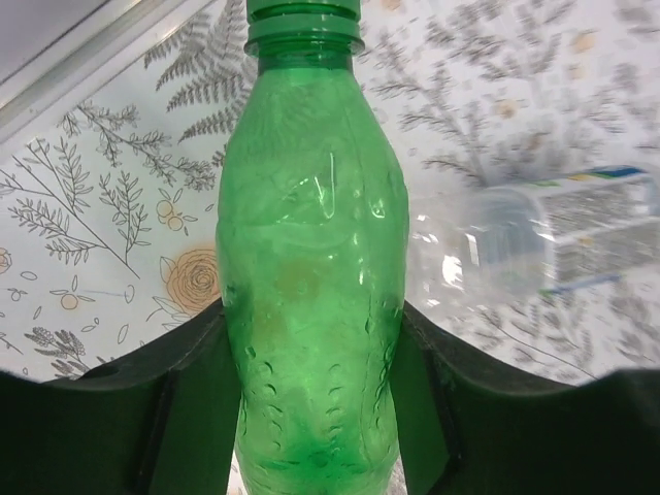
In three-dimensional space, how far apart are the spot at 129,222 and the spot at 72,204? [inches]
1.3 inches

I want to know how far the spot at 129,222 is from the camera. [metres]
0.232 metres

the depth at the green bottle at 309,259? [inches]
3.8 inches

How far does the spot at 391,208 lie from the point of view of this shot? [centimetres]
10.2 centimetres

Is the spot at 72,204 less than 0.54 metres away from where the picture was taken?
Yes

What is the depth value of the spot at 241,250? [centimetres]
10.0 centimetres

